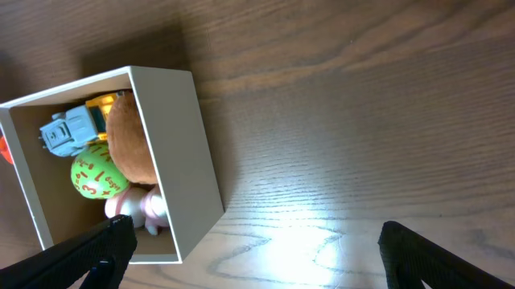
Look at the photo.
Are my finger tips less than 130 mm off from the green ball at column 99, row 181?
A. Yes
B. No
-> B
I want to know the distance between the gripper fingertips and the brown plush toy at column 129, row 151.
A. 447 mm
B. 94 mm
C. 205 mm
-> C
